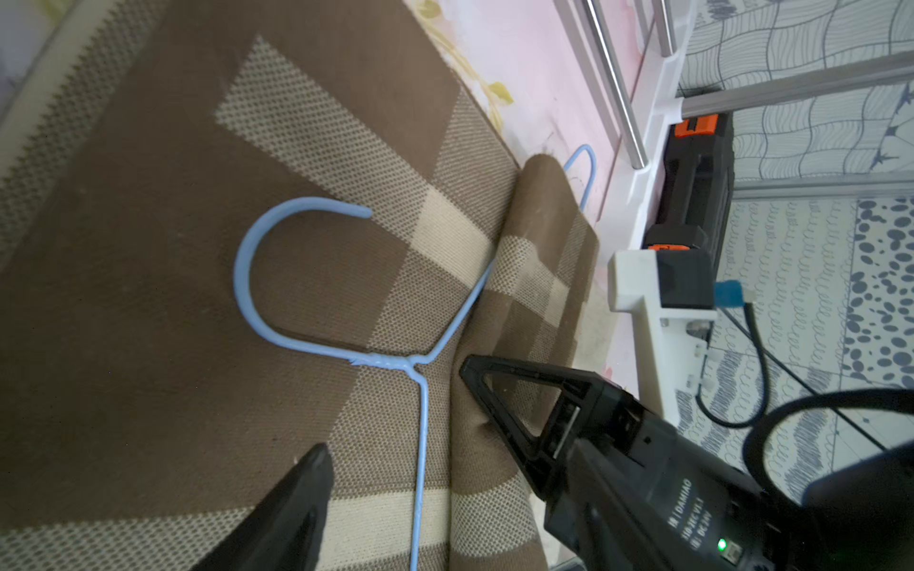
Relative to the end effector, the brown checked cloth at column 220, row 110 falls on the left.
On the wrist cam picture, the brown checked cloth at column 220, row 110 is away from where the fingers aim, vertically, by 8.7 cm up.
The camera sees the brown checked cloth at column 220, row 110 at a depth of 10.2 cm.
